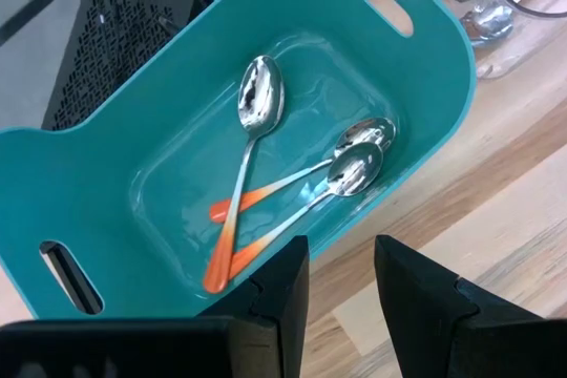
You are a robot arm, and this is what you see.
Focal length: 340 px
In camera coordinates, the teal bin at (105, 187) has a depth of 28.4 cm.
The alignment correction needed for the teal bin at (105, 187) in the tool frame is 18.3 cm left and 3.7 cm down.
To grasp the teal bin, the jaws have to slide left.
